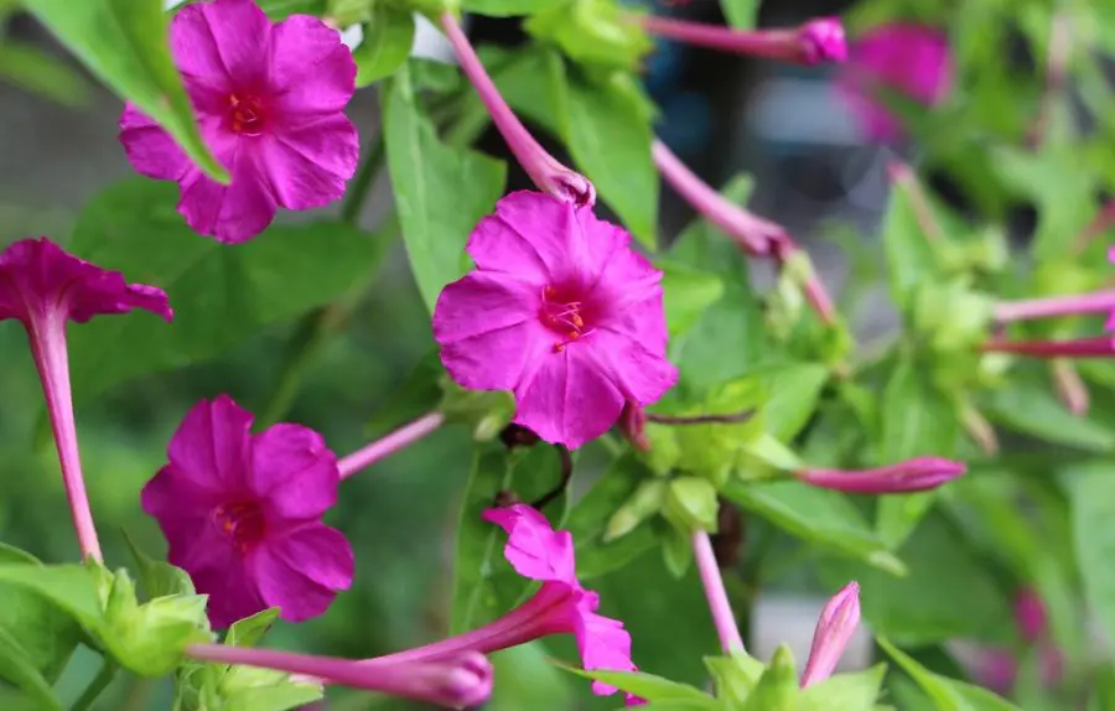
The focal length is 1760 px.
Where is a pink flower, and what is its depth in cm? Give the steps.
Location: (555, 320)
Endpoints: (486, 218), (620, 411)
Size in pixels = √((620 - 486)² + (411 - 218)²) = 235 px
Physical size ≈ 2.7 cm
Distance = focal length · physical size / size in pixels = 1760 · 2.7 / 235 = 20.2 cm
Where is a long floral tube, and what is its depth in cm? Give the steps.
Location: (515, 128)
Endpoints: (439, 19), (582, 205)
Size in pixels = √((582 - 439)² + (205 - 19)²) = 235 px
Physical size ≈ 2.8 cm
Distance = focal length · physical size / size in pixels = 1760 · 2.8 / 235 = 21.0 cm
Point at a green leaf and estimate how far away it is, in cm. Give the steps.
Location: (200, 283)
Endpoints: (71, 330), (385, 250)
Size in pixels = √((385 - 71)² + (330 - 250)²) = 324 px
Physical size ≈ 4.5 cm
Distance = focal length · physical size / size in pixels = 1760 · 4.5 / 324 = 24.4 cm
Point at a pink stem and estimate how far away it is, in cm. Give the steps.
Location: (62, 421)
Endpoints: (45, 315), (89, 558)
Size in pixels = √((89 - 45)² + (558 - 315)²) = 247 px
Physical size ≈ 2.8 cm
Distance = focal length · physical size / size in pixels = 1760 · 2.8 / 247 = 20.0 cm
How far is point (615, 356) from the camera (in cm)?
20.2
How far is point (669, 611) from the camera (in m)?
0.272
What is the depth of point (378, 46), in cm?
22.1
